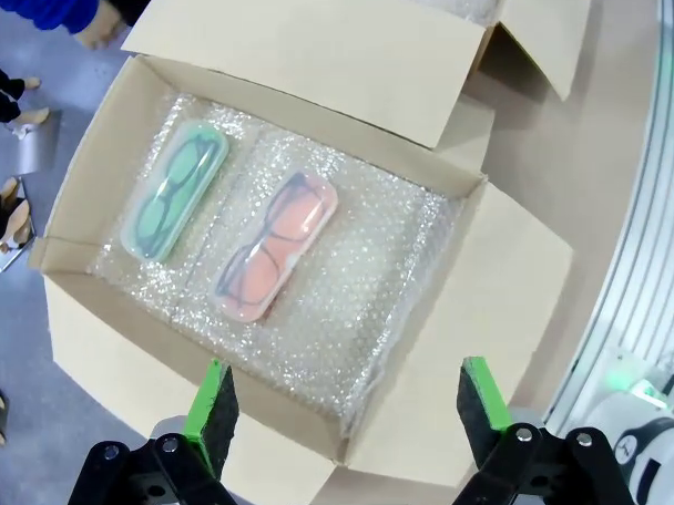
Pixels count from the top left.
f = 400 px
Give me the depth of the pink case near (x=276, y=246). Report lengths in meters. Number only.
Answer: 0.408
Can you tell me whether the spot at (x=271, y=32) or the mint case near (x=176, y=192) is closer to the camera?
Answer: spot at (x=271, y=32)
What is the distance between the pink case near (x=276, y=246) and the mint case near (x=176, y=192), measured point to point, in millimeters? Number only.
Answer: 133
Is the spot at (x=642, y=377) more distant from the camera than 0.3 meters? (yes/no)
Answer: yes
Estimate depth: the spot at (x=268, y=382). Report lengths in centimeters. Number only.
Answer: 40.0
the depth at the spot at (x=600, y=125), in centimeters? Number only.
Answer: 37.3
